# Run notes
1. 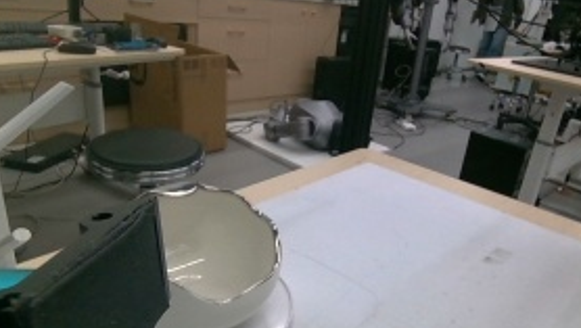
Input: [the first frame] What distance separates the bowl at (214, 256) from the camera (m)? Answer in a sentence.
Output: I'd estimate 0.41 metres.
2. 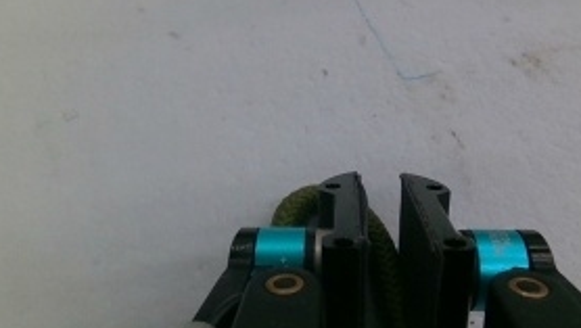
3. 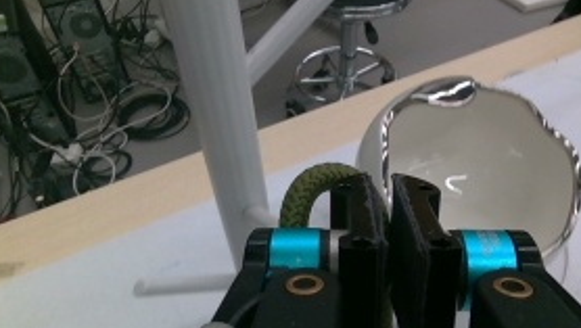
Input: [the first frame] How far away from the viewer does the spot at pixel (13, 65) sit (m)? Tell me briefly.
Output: 1.36 metres from the camera.
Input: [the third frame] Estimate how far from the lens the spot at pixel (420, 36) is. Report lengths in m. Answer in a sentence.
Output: That's 1.89 metres.
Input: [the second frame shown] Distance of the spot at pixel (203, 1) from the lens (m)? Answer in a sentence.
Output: The camera is 0.16 metres from the spot at pixel (203, 1).
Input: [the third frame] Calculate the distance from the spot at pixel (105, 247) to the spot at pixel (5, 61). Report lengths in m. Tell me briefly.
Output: Roughly 1.13 metres in a straight line.
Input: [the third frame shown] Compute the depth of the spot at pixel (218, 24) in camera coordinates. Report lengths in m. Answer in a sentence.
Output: It's 0.13 metres away.
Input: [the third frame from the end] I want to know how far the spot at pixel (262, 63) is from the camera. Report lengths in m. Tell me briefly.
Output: Close to 3.28 metres.
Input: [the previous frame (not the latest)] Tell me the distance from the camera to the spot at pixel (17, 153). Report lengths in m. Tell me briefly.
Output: Around 0.13 metres.
